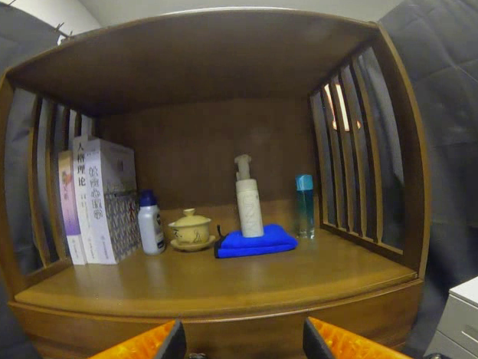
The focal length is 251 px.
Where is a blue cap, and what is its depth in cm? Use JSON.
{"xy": [149, 198], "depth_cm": 45.2}
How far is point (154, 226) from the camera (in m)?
0.45
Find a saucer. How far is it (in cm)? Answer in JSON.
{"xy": [190, 247], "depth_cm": 46.5}
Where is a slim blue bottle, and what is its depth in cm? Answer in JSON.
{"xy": [306, 205], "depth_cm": 49.7}
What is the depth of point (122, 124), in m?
0.53
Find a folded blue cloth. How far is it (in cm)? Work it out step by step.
Pixel: (255, 243)
Edge pixels: (217, 246), (289, 236)
Size in pixels = sqrt((289 - 217)^2 + (246 - 236)^2) = 73 px
Actual size ≈ 13.1 cm
Depth = focal length * actual size / size in pixels = 251 * 13.1 / 73 = 45.0 cm
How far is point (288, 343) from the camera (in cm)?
22.9
